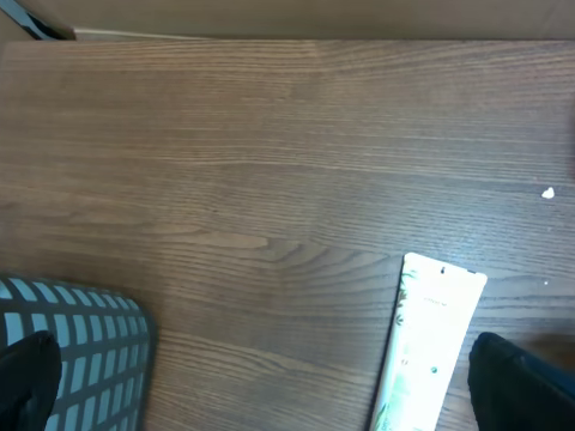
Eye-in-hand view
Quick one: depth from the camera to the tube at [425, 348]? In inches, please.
15.0 in

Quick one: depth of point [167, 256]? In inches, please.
18.2 in

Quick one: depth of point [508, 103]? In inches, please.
17.1 in

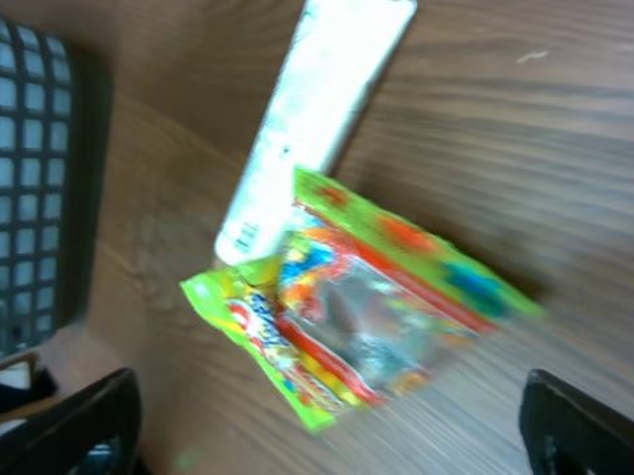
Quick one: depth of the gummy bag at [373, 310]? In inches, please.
8.9 in

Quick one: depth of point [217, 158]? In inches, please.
14.0 in

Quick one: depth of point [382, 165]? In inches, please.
10.3 in

